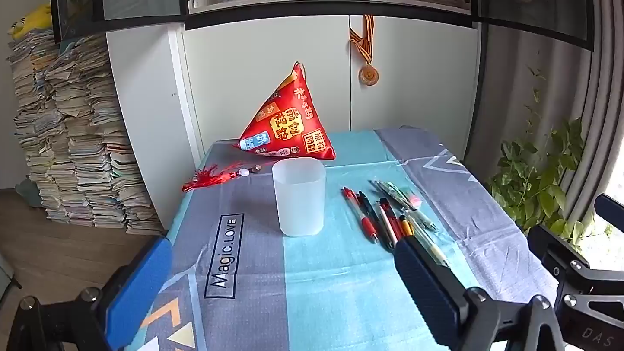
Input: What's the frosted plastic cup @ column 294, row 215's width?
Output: ~65 millimeters
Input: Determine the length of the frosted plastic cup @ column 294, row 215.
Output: ~113 millimeters
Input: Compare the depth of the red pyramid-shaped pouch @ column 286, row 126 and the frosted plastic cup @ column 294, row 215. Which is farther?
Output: The red pyramid-shaped pouch
